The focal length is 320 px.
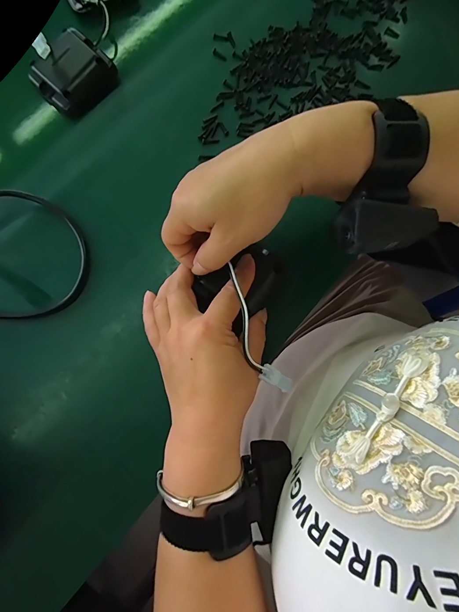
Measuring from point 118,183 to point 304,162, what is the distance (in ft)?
0.637

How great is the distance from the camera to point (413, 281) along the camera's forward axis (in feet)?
2.686

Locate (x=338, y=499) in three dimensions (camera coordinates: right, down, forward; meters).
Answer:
(0.065, 0.115, 0.190)

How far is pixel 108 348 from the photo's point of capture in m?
0.280

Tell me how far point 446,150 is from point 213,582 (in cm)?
30.5

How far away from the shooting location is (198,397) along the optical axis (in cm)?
21.7

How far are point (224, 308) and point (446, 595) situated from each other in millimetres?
182

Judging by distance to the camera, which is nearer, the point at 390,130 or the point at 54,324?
the point at 390,130

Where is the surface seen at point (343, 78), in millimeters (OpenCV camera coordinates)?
(119, -239, 337)

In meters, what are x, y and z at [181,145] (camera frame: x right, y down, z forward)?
(-0.048, -0.159, 0.318)

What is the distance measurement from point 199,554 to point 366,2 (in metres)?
0.546

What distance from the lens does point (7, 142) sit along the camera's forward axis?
0.328 metres

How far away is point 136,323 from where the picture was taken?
0.935 feet

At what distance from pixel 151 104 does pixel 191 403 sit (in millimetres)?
300

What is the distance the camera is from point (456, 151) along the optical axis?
199 mm

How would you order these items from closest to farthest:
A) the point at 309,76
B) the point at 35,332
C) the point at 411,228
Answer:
the point at 411,228 → the point at 35,332 → the point at 309,76

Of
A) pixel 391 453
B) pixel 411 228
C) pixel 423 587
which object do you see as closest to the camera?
pixel 423 587

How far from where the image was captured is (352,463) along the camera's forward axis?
20.1 centimetres

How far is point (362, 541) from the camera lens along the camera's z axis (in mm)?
168

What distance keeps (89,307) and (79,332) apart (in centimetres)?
2.3

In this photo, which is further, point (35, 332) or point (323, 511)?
point (35, 332)

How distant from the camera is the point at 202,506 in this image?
20.7 cm

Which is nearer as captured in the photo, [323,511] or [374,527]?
[374,527]
